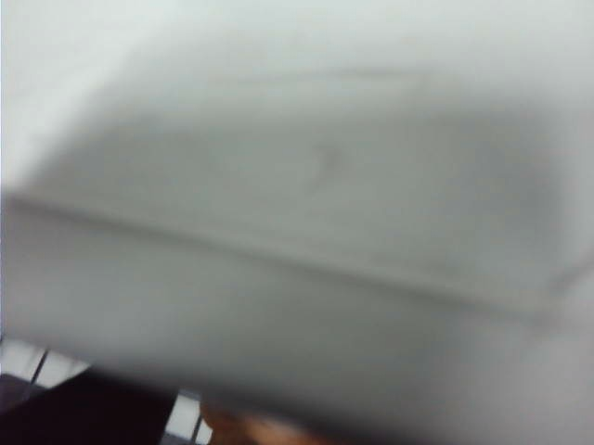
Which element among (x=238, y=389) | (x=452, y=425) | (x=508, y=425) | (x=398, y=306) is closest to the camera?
(x=508, y=425)

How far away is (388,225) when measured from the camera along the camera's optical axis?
0.200 meters

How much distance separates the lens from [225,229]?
18.6cm

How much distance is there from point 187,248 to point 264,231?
34 millimetres

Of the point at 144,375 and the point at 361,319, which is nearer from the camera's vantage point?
the point at 144,375

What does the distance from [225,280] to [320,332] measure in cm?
4.3

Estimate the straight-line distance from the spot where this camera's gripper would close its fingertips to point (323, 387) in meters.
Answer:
0.047

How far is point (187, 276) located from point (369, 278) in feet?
0.245

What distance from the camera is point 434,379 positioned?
0.316 feet

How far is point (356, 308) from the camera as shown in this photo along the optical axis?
0.534 feet

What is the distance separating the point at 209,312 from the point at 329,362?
1.94 inches

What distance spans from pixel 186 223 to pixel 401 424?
0.119 m

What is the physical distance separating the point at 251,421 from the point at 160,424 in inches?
2.46

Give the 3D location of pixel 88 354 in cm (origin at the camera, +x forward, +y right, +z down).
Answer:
(15.1, -7.8, 4.8)

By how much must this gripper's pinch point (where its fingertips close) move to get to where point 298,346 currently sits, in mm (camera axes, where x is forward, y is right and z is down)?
(34, -3, 18)

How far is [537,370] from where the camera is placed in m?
0.156

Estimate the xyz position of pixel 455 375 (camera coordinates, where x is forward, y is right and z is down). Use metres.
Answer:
(0.086, 0.031, 0.032)

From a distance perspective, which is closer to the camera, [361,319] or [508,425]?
[508,425]

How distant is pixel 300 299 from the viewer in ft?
0.530

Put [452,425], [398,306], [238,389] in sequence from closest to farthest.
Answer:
[452,425]
[238,389]
[398,306]

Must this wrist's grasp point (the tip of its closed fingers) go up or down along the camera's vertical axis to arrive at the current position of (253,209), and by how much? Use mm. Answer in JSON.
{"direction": "up", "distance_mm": 35}

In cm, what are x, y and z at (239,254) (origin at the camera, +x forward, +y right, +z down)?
(17.6, -2.7, 1.4)

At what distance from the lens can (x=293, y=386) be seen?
0.154m

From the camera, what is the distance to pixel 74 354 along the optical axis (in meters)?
0.153

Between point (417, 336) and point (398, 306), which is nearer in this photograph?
point (417, 336)

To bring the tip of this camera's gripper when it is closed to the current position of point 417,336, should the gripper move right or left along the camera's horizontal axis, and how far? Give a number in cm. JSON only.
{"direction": "right", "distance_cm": 2.7}

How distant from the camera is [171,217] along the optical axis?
200 mm
